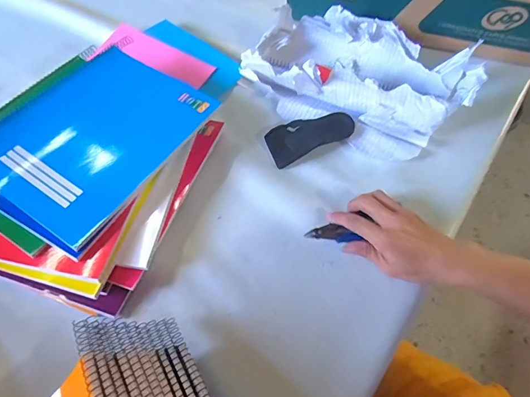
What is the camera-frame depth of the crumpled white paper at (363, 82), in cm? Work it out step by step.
Edge pixels: (245, 51), (469, 105)
Actual size across the line of sight ≈ 33.2 cm
Size in the image = sqrt((469 - 245)^2 + (105 - 51)^2) = 230 px
Focal length ≈ 360 px
Distance from the camera = focal length * actual size / size in the image = 360 * 33.2 / 230 = 52.0 cm
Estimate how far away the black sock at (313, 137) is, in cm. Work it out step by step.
Edge pixels: (269, 152), (349, 115)
Actual size across the line of sight ≈ 12.1 cm
Size in the image = sqrt((349 - 269)^2 + (152 - 115)^2) = 88 px
Distance from the camera = focal length * actual size / size in the image = 360 * 12.1 / 88 = 49.5 cm
